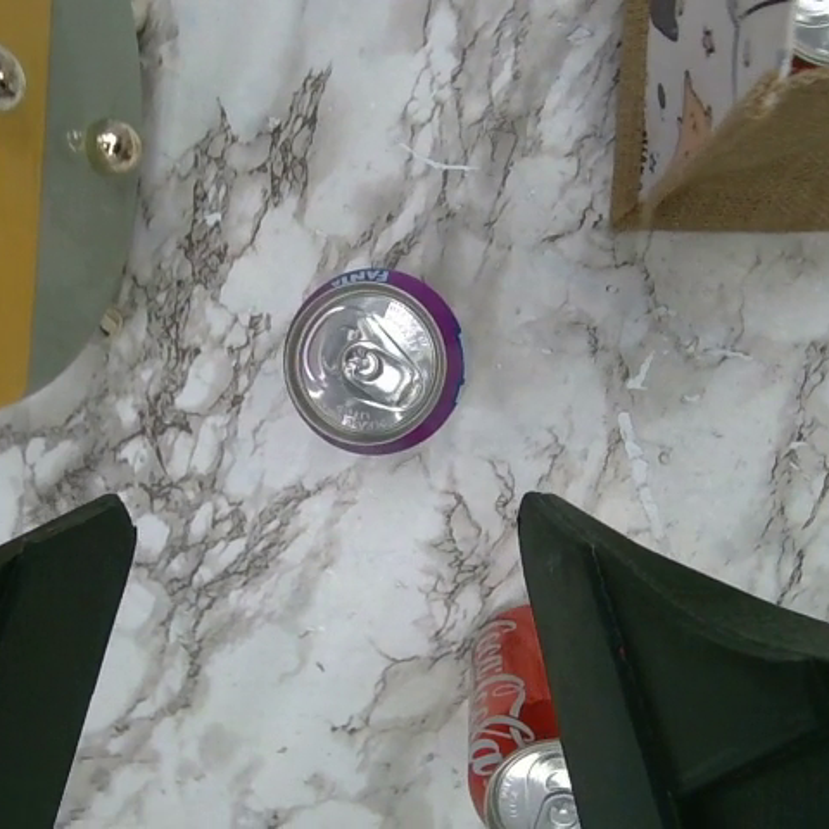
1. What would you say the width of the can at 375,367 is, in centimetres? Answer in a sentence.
The can at 375,367 has a width of 6.0 centimetres.
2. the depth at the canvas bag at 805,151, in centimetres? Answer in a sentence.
Relative to the camera, the canvas bag at 805,151 sits at a depth of 21.2 centimetres.
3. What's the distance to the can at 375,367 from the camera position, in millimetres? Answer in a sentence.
The depth of the can at 375,367 is 223 millimetres.
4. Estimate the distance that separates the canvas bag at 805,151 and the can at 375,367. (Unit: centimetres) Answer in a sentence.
In the real scene, the canvas bag at 805,151 and the can at 375,367 are separated by 15.3 centimetres, point to point.
